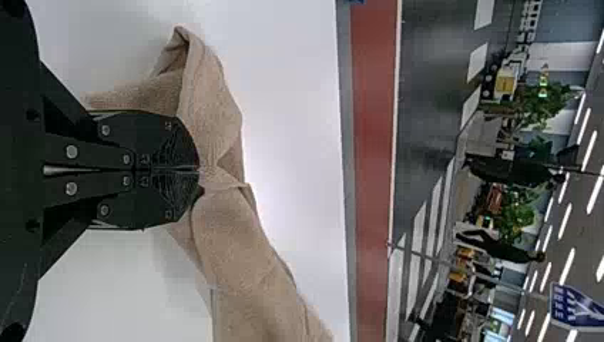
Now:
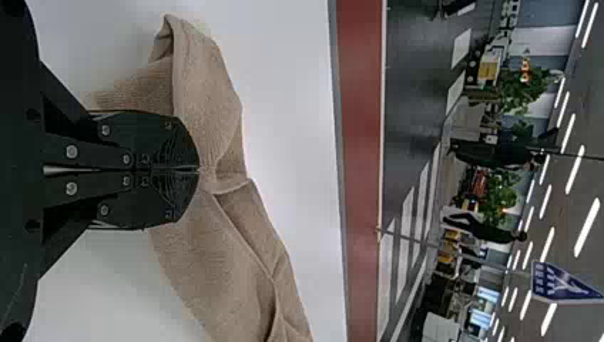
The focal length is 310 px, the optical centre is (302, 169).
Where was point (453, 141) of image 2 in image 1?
[468, 156]
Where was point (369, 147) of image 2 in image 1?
[381, 159]
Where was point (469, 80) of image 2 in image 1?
[485, 94]
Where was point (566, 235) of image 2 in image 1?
[587, 258]
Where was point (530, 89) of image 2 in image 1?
[549, 104]
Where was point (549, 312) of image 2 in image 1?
[569, 339]
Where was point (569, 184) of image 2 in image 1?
[590, 204]
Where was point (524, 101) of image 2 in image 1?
[543, 117]
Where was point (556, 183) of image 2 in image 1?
[576, 202]
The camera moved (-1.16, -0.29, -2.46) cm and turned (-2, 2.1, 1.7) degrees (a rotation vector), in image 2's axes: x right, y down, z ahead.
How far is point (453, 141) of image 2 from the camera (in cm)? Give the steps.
In image 1: (468, 156)
Lens distortion: small
Without the rotation = (468, 156) rotated by (2, -2.1, -1.7) degrees = (453, 141)
Parallax in x = 453 - 453 = 0 px, too small to triangulate
Depth ~ 638.8 cm
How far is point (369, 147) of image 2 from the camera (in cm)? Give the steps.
In image 1: (381, 159)
Lens distortion: small
Without the rotation = (381, 159) rotated by (2, -2.1, -1.7) degrees = (369, 146)
Parallax in y = 146 - 147 = -1 px, too small to triangulate
Depth ~ 300.5 cm
